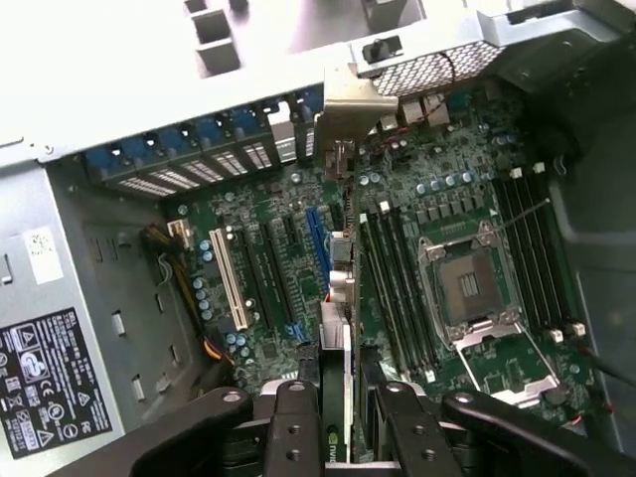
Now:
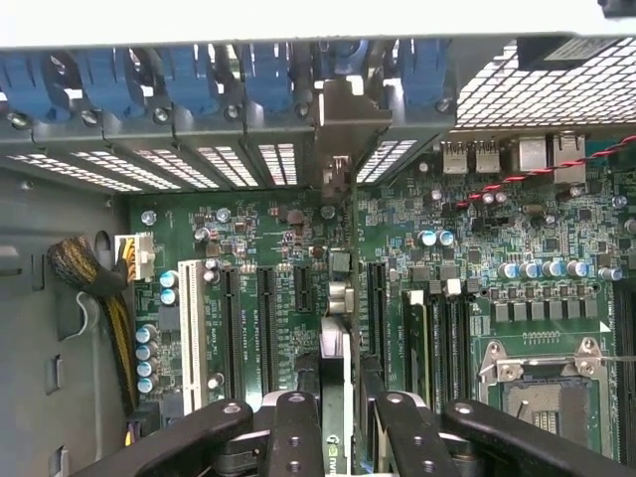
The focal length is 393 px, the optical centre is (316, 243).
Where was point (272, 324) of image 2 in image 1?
[277, 259]
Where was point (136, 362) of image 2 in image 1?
[197, 301]
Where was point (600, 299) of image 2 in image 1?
[487, 194]
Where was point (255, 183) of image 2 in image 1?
[246, 171]
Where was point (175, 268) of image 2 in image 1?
[207, 238]
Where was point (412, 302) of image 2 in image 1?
[361, 221]
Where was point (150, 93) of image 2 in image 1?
[186, 134]
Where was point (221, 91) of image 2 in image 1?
[220, 125]
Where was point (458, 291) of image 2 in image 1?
[387, 207]
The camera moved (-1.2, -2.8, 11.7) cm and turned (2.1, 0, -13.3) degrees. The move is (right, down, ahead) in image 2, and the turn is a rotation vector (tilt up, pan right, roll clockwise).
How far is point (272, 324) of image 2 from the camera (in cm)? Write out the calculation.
Match in image 1: (277, 259)
Lens distortion: small
Corrected for the turn = (277, 259) rotated by (-2.1, 0, 13.3) degrees = (273, 264)
Disparity in y = 264 - 324 = -60 px
Pixels from centre = 264 - 243 = 21 px
Depth = (focal length * move down - pixels from centre * move ahead) / disparity = (393 * (-2.8) - 21 * 11.7) / (-60) = (-1100.4 - 245.7) / (-60) = -1346.1 / (-60) = 22.4 cm
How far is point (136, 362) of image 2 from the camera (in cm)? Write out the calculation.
Match in image 1: (197, 301)
Lens distortion: small
Corrected for the turn = (197, 301) rotated by (-2.1, 0, 13.3) degrees = (185, 287)
Disparity in y = 287 - 362 = -75 px
Pixels from centre = 287 - 243 = 44 px
Depth = (focal length * move down - pixels from centre * move ahead) / disparity = (393 * (-2.8) - 44 * 11.7) / (-75) = (-1100.4 - 514.8) / (-75) = -1615.2 / (-75) = 21.5 cm
